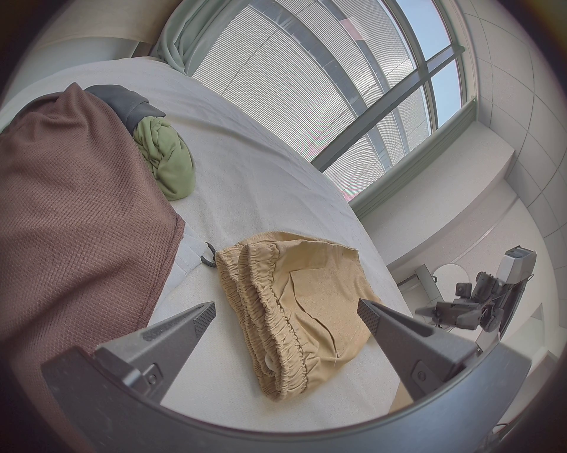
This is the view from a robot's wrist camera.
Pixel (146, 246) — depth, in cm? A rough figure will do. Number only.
9

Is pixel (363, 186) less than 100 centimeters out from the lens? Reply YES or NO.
NO.

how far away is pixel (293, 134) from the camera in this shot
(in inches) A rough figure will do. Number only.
47

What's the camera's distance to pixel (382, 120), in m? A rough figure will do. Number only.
1.13

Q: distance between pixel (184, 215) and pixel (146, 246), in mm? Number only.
81

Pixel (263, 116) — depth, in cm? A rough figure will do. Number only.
100

